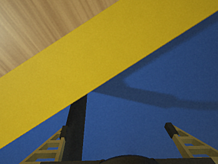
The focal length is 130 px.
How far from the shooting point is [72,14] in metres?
0.131

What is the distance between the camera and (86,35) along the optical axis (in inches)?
5.60

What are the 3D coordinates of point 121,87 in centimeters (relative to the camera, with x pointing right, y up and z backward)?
(9.5, -4.8, -98.0)

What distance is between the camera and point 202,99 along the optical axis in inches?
43.51

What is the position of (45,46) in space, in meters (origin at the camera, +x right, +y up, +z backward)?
(-0.072, 0.040, -0.142)

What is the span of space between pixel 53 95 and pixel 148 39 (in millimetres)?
142

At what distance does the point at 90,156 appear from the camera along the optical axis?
4.610 feet

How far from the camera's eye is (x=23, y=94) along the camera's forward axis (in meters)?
0.170

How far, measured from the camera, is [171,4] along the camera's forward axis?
137mm

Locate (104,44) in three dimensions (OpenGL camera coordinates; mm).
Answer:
(-6, 42, -149)

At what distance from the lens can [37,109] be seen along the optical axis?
18.5 cm

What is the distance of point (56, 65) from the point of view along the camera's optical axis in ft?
0.509

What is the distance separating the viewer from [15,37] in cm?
13.5
